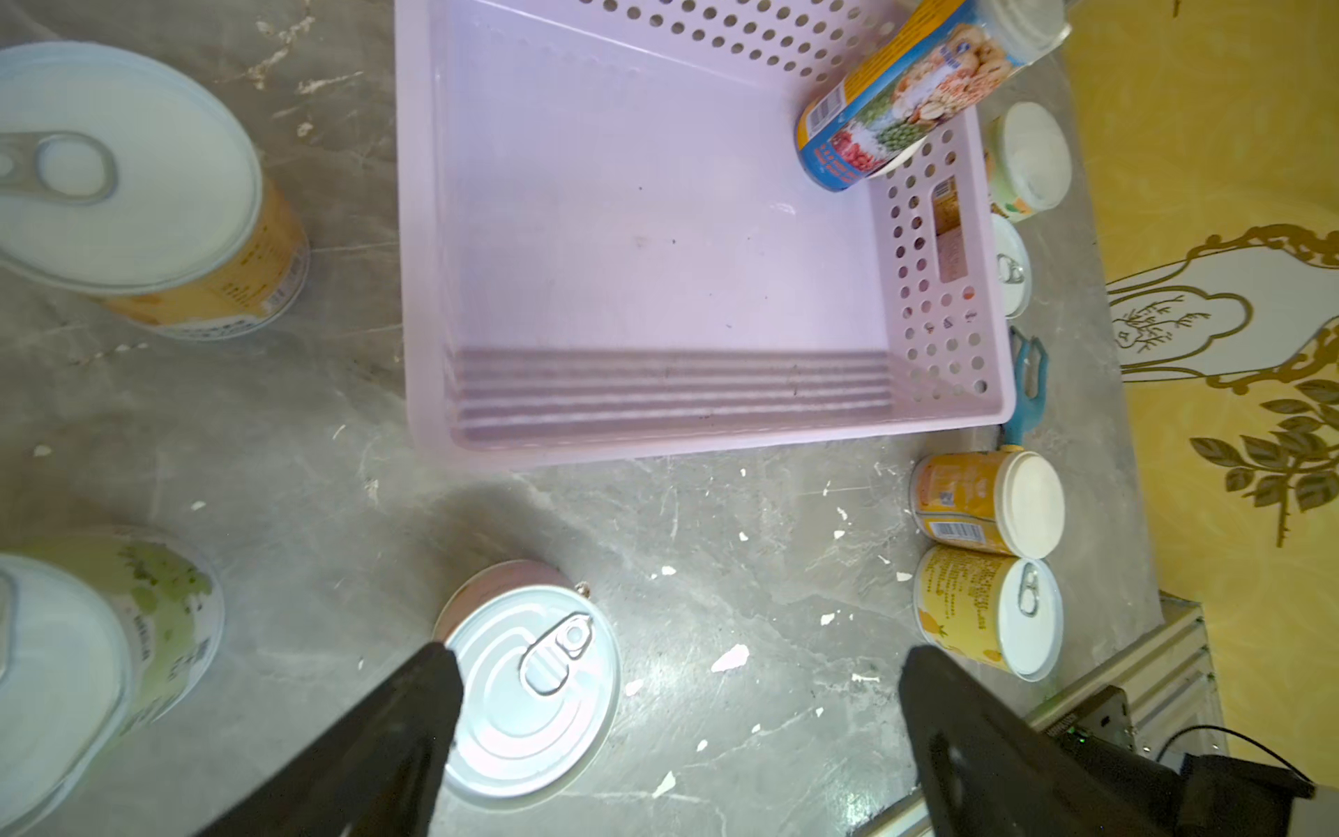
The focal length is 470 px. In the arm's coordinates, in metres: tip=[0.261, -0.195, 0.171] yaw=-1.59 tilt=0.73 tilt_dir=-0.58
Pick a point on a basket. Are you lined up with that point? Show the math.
Basket: pixel (653, 298)
Going straight down, the gripper lands at: (535, 551)
Offset right in the image ≈ 0.065 m
Offset up in the image ≈ 0.138 m
Image right, in the arm's axes = (cos(yaw), sin(yaw)) = (cos(-1.59), sin(-1.59)) = (-0.019, -1.000)
Image up, in the arm's axes = (-sin(yaw), cos(yaw)) = (1.000, -0.019)
Move = offset right × image right + offset up × image up = 0.065 × (-0.019, -1.000) + 0.138 × (1.000, -0.019) = (0.137, -0.068) m
New position = tip + move = (0.261, -0.195) + (0.137, -0.068) = (0.398, -0.263) m
Distance to move = √(0.137² + (-0.068)²) = 0.153 m
Lined up (within 0.02 m)? 0.153 ≥ 0.02, so no
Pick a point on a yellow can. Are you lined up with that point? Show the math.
Yellow can: pixel (987, 501)
Going straight down, the gripper lands at: (535, 551)
Offset right in the image ≈ 0.282 m
Offset up in the image ≈ 0.019 m
Image right, in the arm's axes = (cos(yaw), sin(yaw)) = (cos(-1.59), sin(-1.59)) = (-0.019, -1.000)
Image up, in the arm's axes = (-sin(yaw), cos(yaw)) = (1.000, -0.019)
Move = offset right × image right + offset up × image up = 0.282 × (-0.019, -1.000) + 0.019 × (1.000, -0.019) = (0.014, -0.282) m
New position = tip + move = (0.261, -0.195) + (0.014, -0.282) = (0.275, -0.477) m
Distance to move = √(0.014² + (-0.282)²) = 0.282 m
Lined up (within 0.02 m)? 0.282 ≥ 0.02, so no
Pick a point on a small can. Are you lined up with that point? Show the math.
Small can: pixel (987, 600)
Going straight down, the gripper lands at: (535, 551)
Offset right in the image ≈ 0.283 m
Offset up in the image ≈ -0.042 m
Image right, in the arm's axes = (cos(yaw), sin(yaw)) = (cos(-1.59), sin(-1.59)) = (-0.019, -1.000)
Image up, in the arm's axes = (-sin(yaw), cos(yaw)) = (1.000, -0.019)
Move = offset right × image right + offset up × image up = 0.283 × (-0.019, -1.000) + (-0.042) × (1.000, -0.019) = (-0.047, -0.282) m
New position = tip + move = (0.261, -0.195) + (-0.047, -0.282) = (0.214, -0.477) m
Distance to move = √((-0.047)² + (-0.282)²) = 0.286 m
Lined up (within 0.02 m)? 0.286 ≥ 0.02, so no
